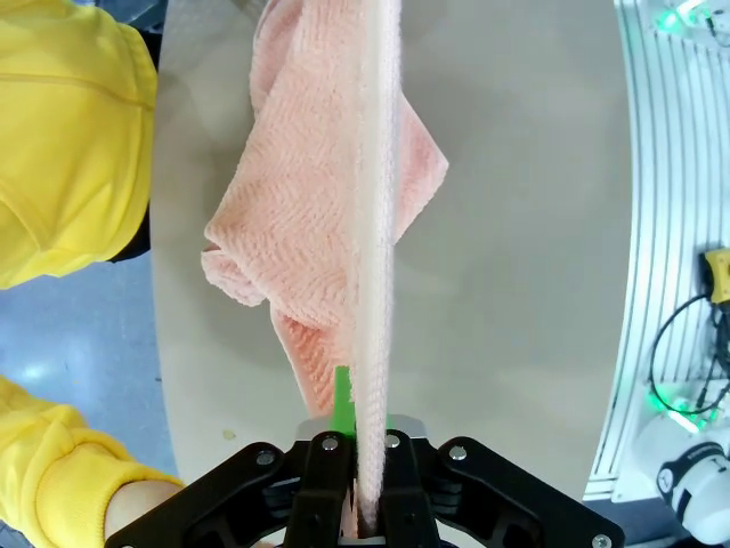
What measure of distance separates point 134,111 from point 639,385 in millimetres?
866

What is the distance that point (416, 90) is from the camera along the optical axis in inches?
16.81

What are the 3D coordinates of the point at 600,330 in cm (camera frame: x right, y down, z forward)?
(27.9, 5.9, 43.4)

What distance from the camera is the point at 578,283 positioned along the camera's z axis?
43.1 centimetres

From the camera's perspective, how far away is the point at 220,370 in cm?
51.2

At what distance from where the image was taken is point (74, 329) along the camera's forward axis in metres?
1.594

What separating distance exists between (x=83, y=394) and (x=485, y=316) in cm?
198.6

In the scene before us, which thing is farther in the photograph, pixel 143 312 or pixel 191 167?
pixel 143 312

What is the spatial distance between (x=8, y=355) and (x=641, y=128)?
9.295 feet

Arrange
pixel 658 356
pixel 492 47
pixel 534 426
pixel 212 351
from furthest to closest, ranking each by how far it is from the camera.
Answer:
pixel 658 356, pixel 212 351, pixel 534 426, pixel 492 47

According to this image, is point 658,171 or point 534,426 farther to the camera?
point 658,171

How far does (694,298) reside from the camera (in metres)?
0.532

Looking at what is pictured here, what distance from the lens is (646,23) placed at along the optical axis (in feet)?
1.559

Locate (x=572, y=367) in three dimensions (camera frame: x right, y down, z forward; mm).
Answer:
(248, 103, 446)

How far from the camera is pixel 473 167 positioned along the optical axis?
431mm

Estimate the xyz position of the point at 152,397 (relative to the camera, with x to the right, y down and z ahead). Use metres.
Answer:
(-0.913, 0.503, 1.575)

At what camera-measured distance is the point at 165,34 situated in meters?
0.459

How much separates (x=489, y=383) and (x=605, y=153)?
0.301 metres

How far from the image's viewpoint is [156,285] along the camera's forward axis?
1.676 feet

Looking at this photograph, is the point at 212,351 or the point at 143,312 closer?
the point at 212,351

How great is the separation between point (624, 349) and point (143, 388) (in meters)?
1.739

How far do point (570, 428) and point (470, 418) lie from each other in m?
0.135

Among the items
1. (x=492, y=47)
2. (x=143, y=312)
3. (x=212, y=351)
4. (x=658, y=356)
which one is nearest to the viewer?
(x=492, y=47)
